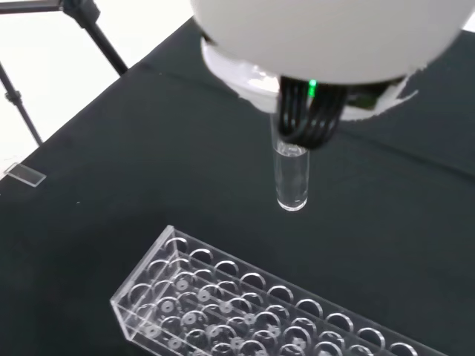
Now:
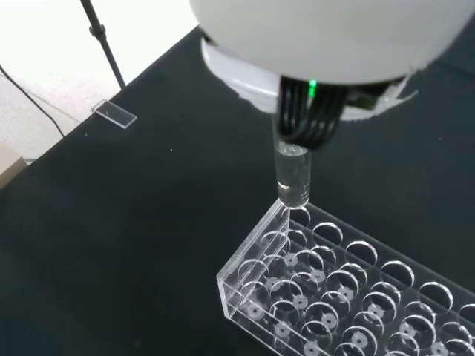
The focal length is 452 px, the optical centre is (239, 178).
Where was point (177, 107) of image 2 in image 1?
[83, 164]
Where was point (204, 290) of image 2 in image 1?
[109, 319]
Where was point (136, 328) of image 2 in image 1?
out of view
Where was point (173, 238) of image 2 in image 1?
[80, 278]
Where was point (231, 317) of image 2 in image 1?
[132, 339]
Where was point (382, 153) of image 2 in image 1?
[257, 191]
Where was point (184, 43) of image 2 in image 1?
[89, 109]
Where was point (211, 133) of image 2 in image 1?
[114, 185]
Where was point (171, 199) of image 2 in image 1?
[79, 244]
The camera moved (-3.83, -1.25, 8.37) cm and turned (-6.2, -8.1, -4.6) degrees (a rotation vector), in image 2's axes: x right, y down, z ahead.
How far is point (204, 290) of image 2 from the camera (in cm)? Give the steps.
Same point in image 1: (109, 319)
Lens distortion: small
Without the rotation = (109, 319) rotated by (6.2, 8.1, 4.6) degrees = (170, 256)
Shift in x = 170 - 204 = -34 px
Pixels from centre = 170 - 239 = -69 px
Depth = (focal length * move right - pixels from centre * move ahead) / shift = (452 * (-3.83) - (-69) * 8.37) / (-34) = (-1731.16 - (-577.53)) / (-34) = -1153.63 / (-34) = 33.9 cm
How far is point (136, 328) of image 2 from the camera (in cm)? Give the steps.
Same point in image 1: out of view, so can't triangulate
Depth by eye: about 33.2 cm
